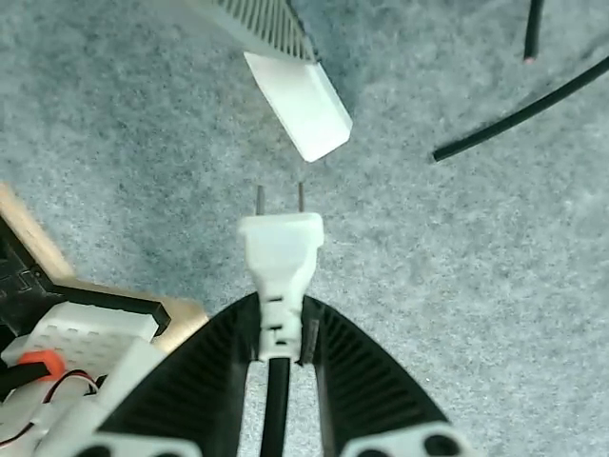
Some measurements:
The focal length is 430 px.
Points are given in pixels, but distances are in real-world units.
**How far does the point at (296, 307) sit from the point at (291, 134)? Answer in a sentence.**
That's roughly 8.0 centimetres.

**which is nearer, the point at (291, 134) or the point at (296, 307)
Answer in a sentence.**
That would be the point at (296, 307).

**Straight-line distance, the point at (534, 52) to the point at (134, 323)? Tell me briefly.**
Around 22.7 centimetres, point to point.

